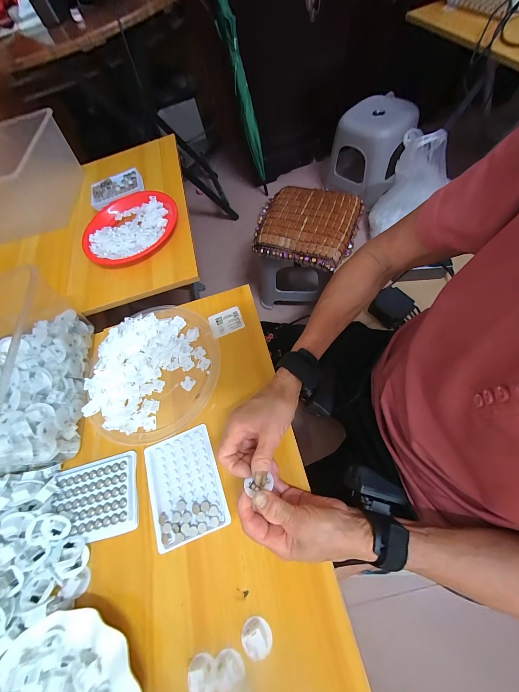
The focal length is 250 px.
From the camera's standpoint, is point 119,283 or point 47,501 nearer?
point 47,501

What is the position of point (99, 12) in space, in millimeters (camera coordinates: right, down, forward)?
(-350, -728, 536)

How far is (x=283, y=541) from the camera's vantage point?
253 mm

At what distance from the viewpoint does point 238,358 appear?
1.333 ft

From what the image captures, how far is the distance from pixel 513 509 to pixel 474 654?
753 millimetres

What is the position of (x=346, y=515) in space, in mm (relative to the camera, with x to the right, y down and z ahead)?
(92, 180, 261)

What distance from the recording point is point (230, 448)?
28.5cm

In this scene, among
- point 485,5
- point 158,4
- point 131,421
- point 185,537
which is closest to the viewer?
point 185,537

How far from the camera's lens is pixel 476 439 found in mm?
234

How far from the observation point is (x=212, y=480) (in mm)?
333

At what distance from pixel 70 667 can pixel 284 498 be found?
0.286 metres

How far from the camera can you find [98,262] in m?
0.521

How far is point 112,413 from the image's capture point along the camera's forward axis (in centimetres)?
38.0

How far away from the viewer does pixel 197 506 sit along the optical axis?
1.049 ft

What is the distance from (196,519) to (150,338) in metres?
0.288

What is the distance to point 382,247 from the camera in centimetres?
30.5

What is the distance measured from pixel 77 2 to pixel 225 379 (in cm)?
85.1

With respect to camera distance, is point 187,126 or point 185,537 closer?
point 185,537

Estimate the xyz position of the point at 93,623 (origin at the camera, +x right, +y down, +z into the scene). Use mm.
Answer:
(-189, 316, 280)

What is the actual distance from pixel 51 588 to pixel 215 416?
0.267 meters

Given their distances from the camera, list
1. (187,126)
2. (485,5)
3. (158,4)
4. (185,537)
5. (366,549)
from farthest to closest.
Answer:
(187,126) → (485,5) → (158,4) → (185,537) → (366,549)

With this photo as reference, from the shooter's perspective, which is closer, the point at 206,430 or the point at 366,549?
the point at 366,549

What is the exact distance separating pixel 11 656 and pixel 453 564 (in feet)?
1.546
